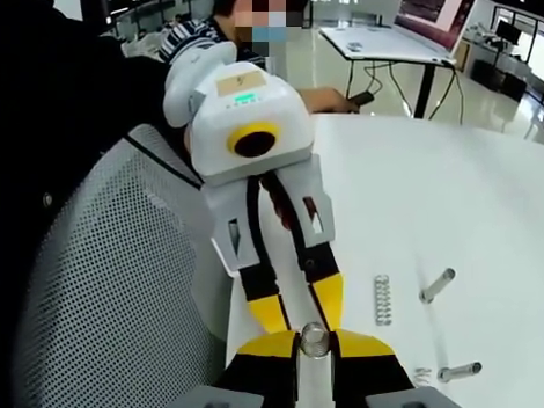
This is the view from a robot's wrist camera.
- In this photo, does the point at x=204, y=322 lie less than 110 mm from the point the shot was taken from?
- No
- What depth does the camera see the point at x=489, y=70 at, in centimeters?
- Depth: 246 cm.
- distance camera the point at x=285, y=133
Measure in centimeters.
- About 12 cm.
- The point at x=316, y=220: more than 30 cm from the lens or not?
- No
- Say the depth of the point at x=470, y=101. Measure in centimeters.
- It's roughly 228 cm from the lens.
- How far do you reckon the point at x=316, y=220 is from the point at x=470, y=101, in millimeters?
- Around 3622 mm, point to point.
